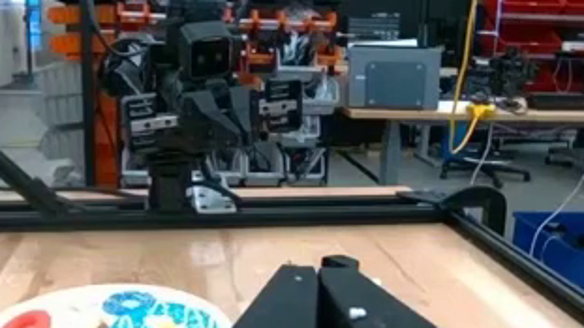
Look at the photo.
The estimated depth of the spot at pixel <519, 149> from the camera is 449.7 cm.
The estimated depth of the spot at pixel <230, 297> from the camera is 56.8 cm.
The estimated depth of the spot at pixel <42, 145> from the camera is 252.5 cm.
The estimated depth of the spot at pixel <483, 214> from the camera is 81.6 cm.
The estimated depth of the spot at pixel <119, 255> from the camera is 65.3 cm.
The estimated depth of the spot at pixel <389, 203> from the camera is 84.7 cm.
